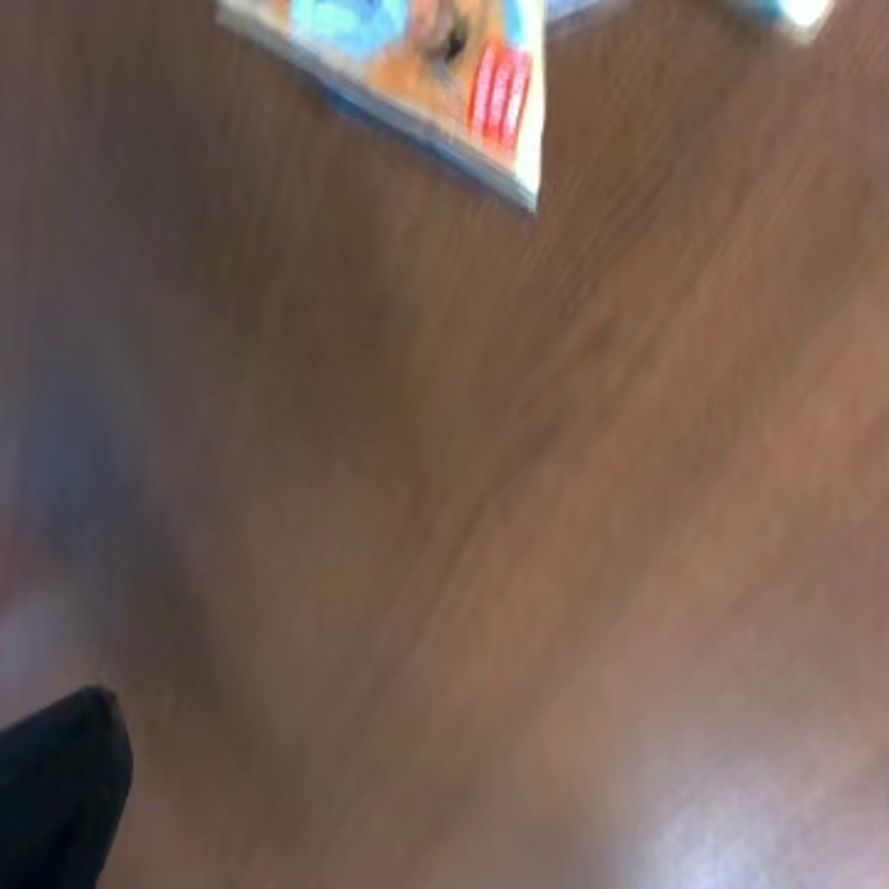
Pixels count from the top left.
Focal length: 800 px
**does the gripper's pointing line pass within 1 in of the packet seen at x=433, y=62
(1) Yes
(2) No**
2

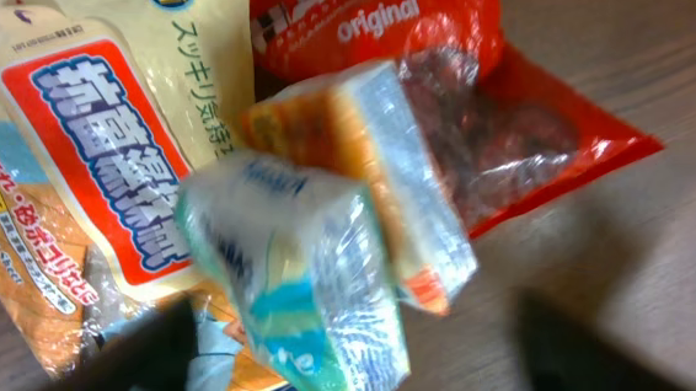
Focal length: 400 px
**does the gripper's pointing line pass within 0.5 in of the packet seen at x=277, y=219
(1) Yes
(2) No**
2

